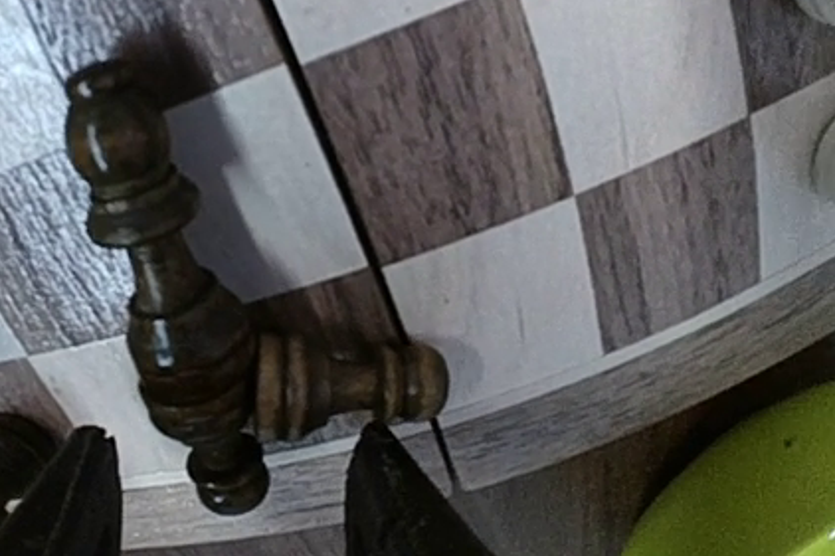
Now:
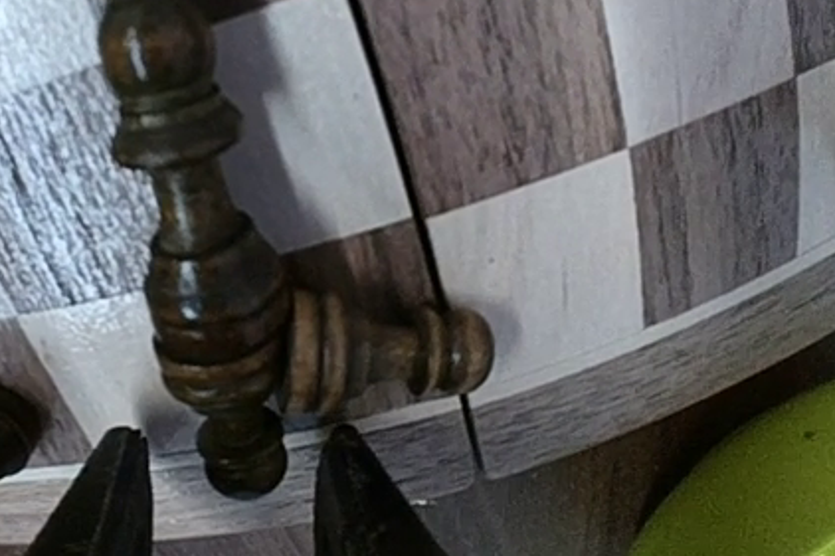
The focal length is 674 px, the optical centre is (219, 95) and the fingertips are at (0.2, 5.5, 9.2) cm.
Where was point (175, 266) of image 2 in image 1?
[148, 324]
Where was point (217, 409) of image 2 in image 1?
[198, 441]
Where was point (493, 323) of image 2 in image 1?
[450, 357]
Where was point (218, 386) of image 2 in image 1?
[195, 423]
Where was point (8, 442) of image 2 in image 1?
[26, 465]
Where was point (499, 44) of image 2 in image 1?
[439, 111]
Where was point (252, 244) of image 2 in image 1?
[215, 302]
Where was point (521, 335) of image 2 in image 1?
[481, 365]
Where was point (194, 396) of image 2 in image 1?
[177, 431]
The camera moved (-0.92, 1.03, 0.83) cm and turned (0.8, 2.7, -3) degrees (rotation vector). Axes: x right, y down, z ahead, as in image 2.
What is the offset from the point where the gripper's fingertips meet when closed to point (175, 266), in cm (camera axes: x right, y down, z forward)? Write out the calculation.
In image 1: (148, 324)
Lens distortion: small
Without the rotation = (148, 324) rotated by (-0.8, -2.7, 3) degrees = (103, 331)
Disparity in x = 103 - 175 = -72 px
Pixels from centre = 103 - 219 = -116 px
Depth = (focal length · move right - pixels from centre · move ahead) / disparity = (674 · (-0.92) - (-116) · 0.83) / (-72) = (-620.08 - (-96.28)) / (-72) = -523.8 / (-72) = 7.3 cm
Right of the camera = (x - centre x) · depth / focal length = (175 - 219) · 7.3 / 674 = -0.5 cm
Down from the camera = (y - centre y) · depth / focal length = (266 - 95) · 7.3 / 674 = 1.9 cm
From the fingertips = (right, down, depth) - fingertips = (-0.5, 1.9, 7.3) - (0.2, 5.5, 9.2) = (-0.7, -3.6, -1.9) cm
Is that point where the fingertips would close? no
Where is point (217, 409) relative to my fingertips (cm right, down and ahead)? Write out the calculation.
In image 1: (198, 441)
Lens distortion: noticeable, but triangulation still works here
Without the rotation = (198, 441) rotated by (-0.8, -2.7, 3) degrees = (147, 452)
Disparity in x = 147 - 217 = -70 px
Pixels from centre = 147 - 219 = -72 px
Depth = (focal length · move right - pixels from centre · move ahead) / disparity = (674 · (-0.92) - (-72) · 0.83) / (-70) = (-620.08 - (-59.76)) / (-70) = -560.32 / (-70) = 8.0 cm
Right of the camera ≈ 0.0 cm
Down from the camera ≈ 4.0 cm
From the fingertips = (right, down, depth) - fingertips = (0.0, 4.0, 8.0) - (0.2, 5.5, 9.2) = (-0.2, -1.5, -1.2) cm
Is that point where the fingertips would close? maybe
